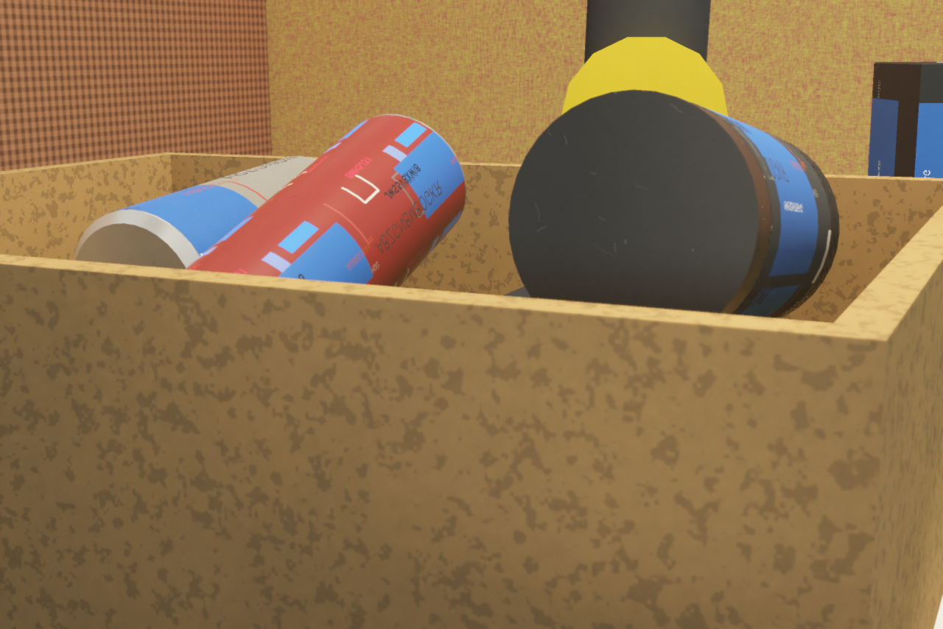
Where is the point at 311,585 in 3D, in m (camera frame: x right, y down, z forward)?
(-0.036, 0.061, 0.283)

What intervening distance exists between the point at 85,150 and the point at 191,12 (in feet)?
2.100

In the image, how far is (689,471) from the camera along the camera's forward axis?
239 millimetres

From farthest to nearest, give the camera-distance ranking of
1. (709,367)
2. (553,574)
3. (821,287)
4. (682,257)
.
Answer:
(821,287) → (682,257) → (553,574) → (709,367)

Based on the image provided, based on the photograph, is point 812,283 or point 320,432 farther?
point 812,283

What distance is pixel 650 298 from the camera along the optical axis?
31.9 cm

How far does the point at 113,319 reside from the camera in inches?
11.58

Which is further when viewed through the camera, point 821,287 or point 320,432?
point 821,287

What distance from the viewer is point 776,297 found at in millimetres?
362

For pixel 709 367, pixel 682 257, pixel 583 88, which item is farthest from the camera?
pixel 583 88

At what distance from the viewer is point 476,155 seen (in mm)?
3991

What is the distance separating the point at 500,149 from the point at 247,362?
3.714m

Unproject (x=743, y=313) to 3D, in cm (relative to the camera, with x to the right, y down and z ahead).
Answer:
(7.4, 0.0, 34.0)

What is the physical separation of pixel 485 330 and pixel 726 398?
50 millimetres

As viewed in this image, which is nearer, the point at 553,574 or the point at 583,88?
the point at 553,574

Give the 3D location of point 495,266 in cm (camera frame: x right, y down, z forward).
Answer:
(1.1, -2.2, 57.1)

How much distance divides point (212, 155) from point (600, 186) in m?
0.349

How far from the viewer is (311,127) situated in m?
4.221

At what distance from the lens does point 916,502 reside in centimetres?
29.2

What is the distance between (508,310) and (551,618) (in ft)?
0.212

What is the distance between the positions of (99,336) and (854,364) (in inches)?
6.82

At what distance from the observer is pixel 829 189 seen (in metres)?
0.411

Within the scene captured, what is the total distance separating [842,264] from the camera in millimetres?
503
